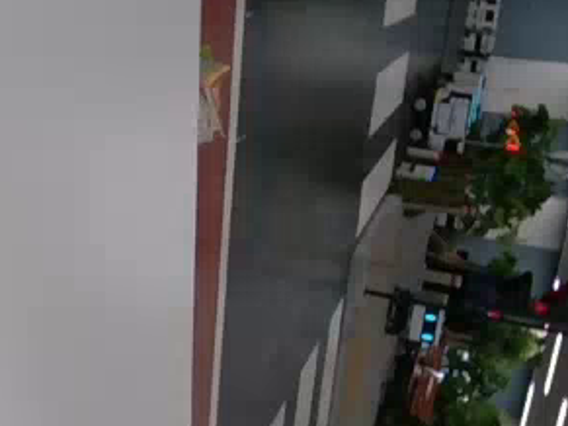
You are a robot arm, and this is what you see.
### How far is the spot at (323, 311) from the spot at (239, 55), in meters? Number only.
3.28

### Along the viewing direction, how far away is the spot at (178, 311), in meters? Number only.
0.60

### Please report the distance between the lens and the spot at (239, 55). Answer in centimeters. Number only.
330

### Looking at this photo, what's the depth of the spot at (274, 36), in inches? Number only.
148

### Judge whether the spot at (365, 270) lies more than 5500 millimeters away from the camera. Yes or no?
yes

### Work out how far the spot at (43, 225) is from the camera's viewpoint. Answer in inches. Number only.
15

